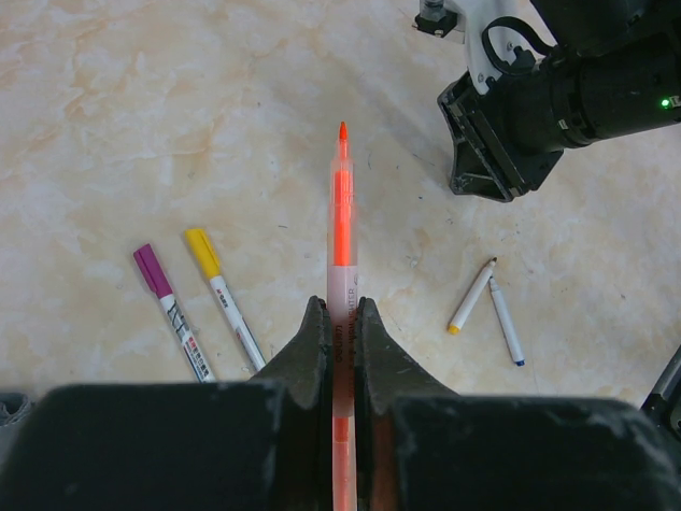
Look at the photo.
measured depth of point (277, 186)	35 centimetres
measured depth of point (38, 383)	28 centimetres
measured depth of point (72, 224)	30 centimetres
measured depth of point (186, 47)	35 centimetres
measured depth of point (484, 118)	29 centimetres
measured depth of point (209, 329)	31 centimetres
